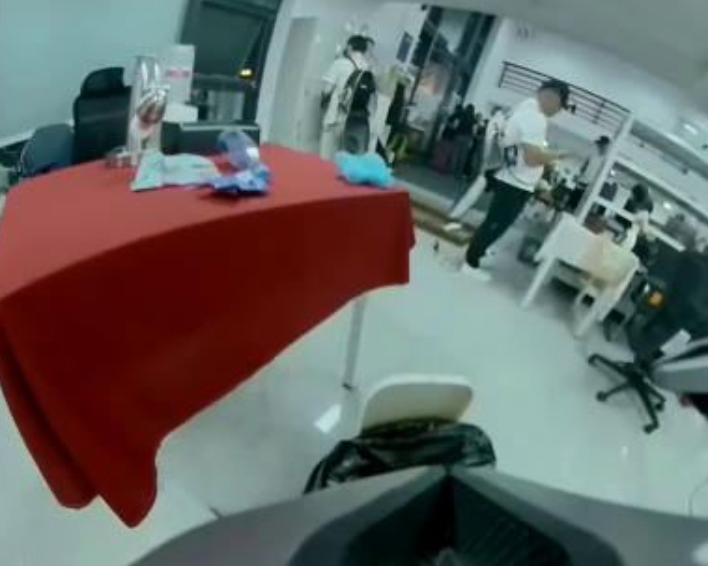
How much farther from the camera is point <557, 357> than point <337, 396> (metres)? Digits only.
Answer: 0.380
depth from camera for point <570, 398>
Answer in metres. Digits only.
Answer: 1.152
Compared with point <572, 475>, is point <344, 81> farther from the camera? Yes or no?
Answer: Yes
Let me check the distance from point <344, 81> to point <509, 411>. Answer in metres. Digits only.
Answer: 3.002
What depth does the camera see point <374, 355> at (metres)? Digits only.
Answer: 1.299
